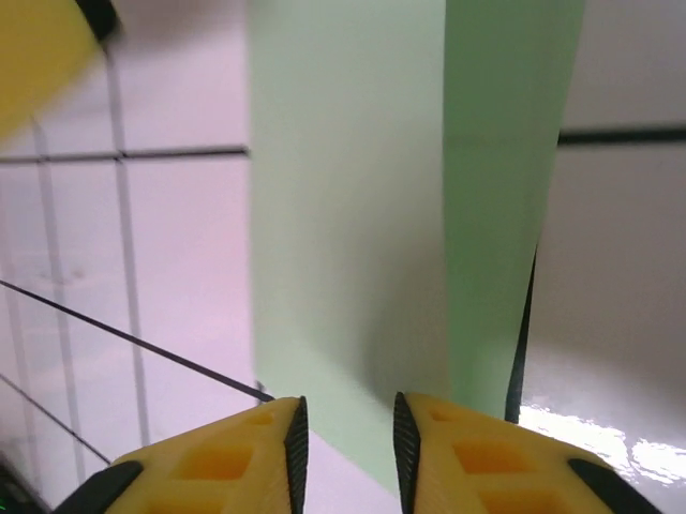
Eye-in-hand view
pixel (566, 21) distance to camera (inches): 4
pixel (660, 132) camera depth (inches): 3
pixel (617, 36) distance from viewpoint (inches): 4
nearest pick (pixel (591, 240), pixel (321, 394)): pixel (591, 240)
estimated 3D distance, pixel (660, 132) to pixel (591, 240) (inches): 1
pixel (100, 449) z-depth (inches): 11
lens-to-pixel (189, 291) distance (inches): 8
